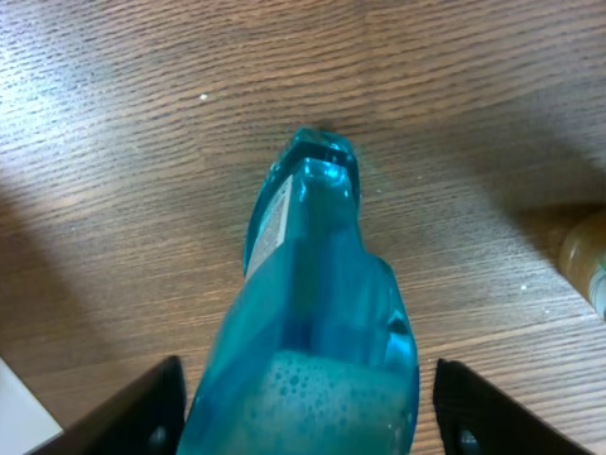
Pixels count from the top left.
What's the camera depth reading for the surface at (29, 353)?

22.7 centimeters.

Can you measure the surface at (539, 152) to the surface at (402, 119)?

6.2 centimeters.

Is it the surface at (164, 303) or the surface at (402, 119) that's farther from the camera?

The surface at (164, 303).

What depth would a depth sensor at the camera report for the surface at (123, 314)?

21.3 centimeters.

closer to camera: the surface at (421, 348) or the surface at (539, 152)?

The surface at (539, 152).

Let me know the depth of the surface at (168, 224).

19.0 centimeters.

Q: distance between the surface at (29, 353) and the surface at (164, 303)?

8.5 centimeters.

